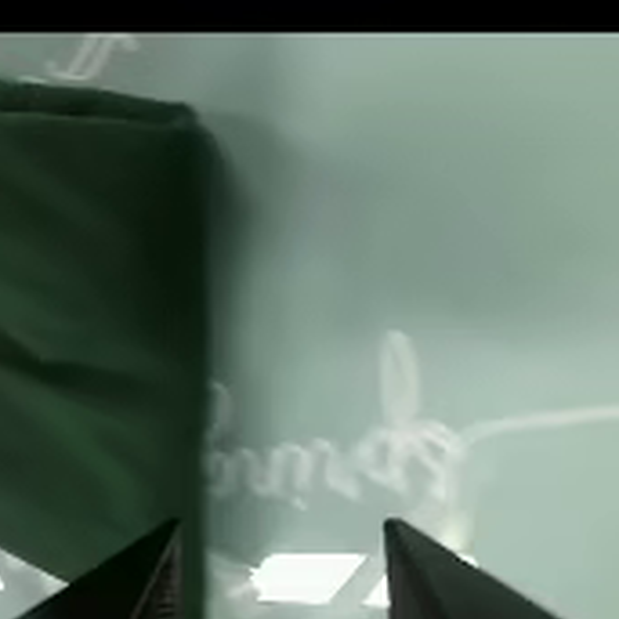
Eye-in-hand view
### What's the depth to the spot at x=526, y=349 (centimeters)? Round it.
About 20 cm.

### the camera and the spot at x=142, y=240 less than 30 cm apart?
Yes

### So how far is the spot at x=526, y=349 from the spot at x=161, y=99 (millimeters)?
Just about 119 mm.

